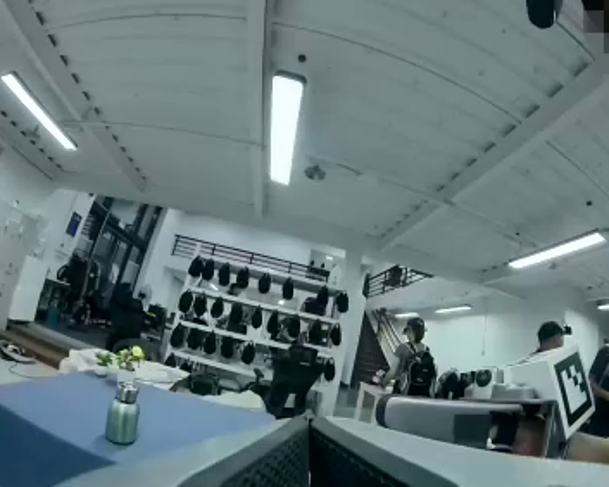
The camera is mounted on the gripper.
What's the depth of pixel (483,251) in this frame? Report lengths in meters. ~3.407 meters
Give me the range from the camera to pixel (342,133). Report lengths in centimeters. ~226.0 centimeters
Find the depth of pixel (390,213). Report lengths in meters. ~3.271 meters
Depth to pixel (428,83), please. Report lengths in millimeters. ~1601 millimeters
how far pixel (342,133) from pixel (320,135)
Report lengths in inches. ~8.2 inches
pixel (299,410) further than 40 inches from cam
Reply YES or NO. YES
